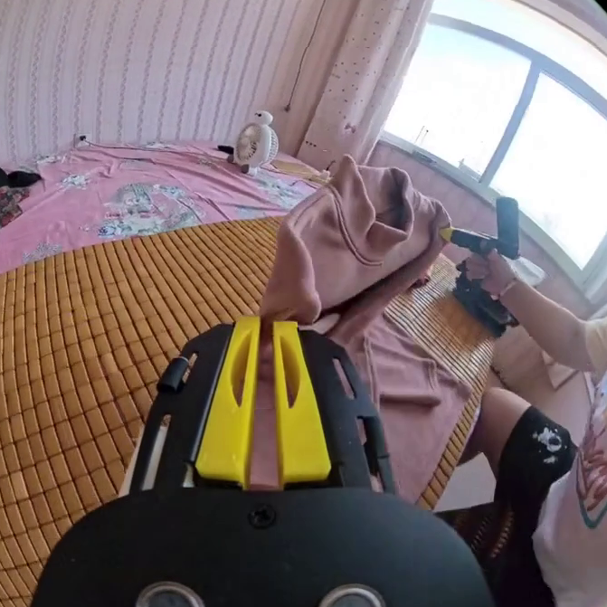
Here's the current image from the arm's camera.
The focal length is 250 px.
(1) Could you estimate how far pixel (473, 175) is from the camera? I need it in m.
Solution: 1.574 metres.
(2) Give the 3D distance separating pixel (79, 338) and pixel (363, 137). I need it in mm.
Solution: 2099 millimetres.
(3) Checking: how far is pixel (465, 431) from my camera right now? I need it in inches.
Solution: 18.0 inches.
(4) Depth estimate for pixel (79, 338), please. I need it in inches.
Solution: 12.1 inches.
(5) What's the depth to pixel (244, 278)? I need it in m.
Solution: 0.572 metres.
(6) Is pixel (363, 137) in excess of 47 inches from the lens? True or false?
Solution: True.
